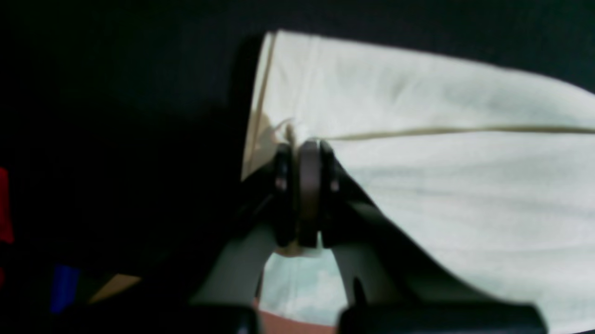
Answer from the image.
Depth of the surface at (67, 269) from the viewer?
(1) 24.9 cm
(2) 17.6 cm
2
Is the distance from the camera to the surface at (403, 158) greater than the distance to the surface at (358, 276)?
(1) Yes
(2) No
1
Range to the surface at (93, 53)?
(1) 13.5 cm
(2) 24.7 cm
(3) 82.8 cm
(4) 45.2 cm
1
Between the surface at (518, 48) and the surface at (542, 227), what's closest to the camera?
(1) the surface at (542, 227)
(2) the surface at (518, 48)
2
